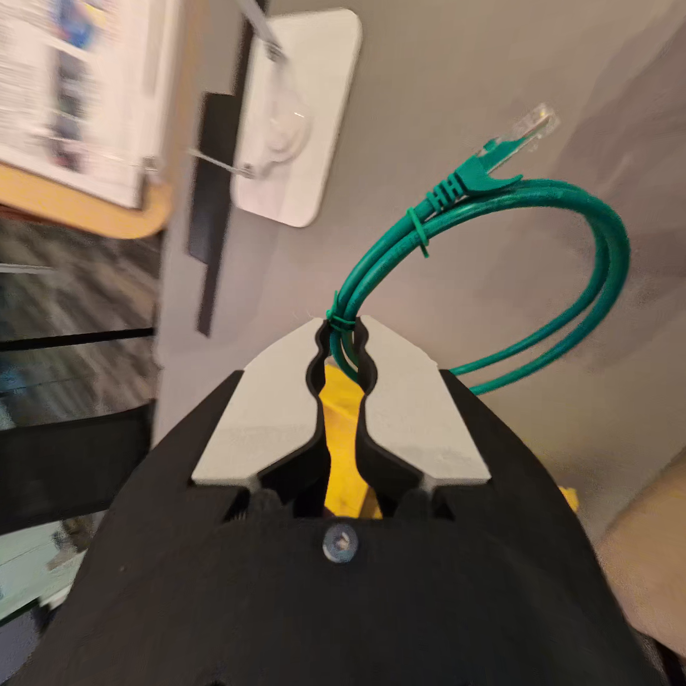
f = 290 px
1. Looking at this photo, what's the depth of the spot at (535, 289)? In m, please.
Maybe 0.255 meters.
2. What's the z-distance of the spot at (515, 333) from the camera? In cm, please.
The spot at (515, 333) sits about 26.8 centimeters away.
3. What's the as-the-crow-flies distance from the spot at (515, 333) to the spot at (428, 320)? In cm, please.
I get 8.2 centimeters.
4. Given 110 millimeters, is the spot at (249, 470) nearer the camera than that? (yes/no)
yes
